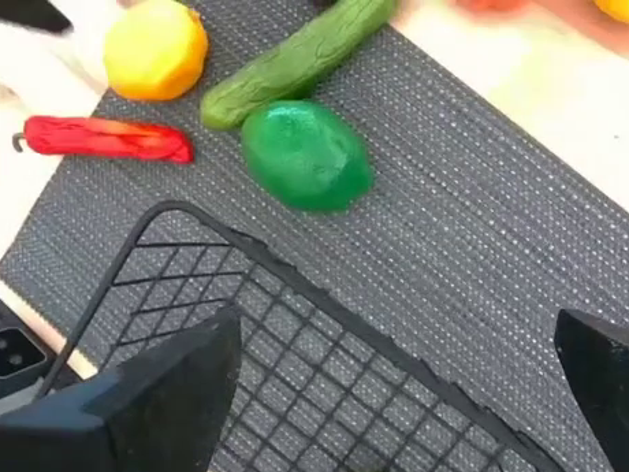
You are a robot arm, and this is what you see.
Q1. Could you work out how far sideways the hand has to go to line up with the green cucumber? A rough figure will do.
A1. Probably 7 cm to the left.

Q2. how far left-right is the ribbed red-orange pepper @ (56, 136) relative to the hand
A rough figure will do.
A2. 24 cm to the left to line up with the ribbed red-orange pepper @ (56, 136).

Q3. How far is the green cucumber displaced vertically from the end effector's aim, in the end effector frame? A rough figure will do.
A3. Just 6 cm up.

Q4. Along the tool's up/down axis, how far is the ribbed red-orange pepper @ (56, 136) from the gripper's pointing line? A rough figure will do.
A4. About 2 cm up.

